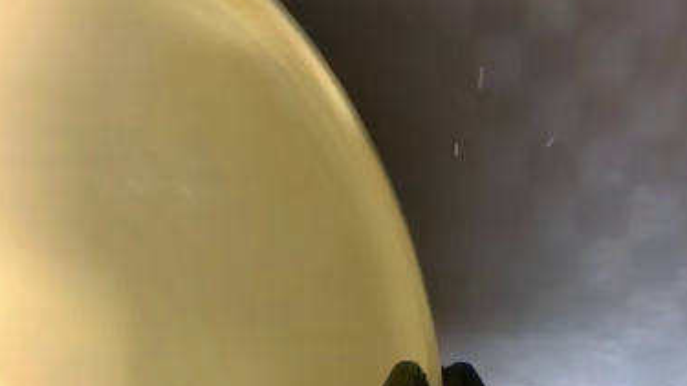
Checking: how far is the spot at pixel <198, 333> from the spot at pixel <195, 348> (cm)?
0.3 cm
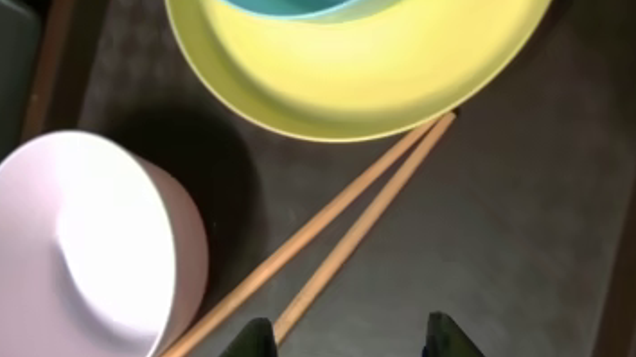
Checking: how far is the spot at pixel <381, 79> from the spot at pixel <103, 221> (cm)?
16.1 cm
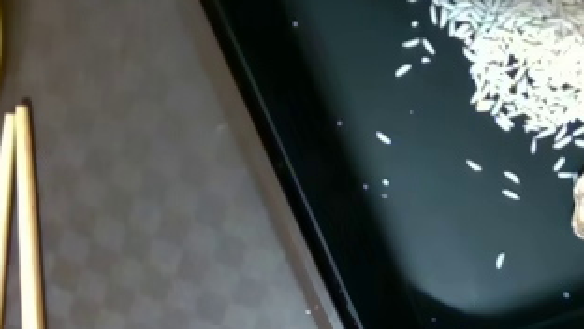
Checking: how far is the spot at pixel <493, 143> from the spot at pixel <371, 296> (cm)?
7.1 cm
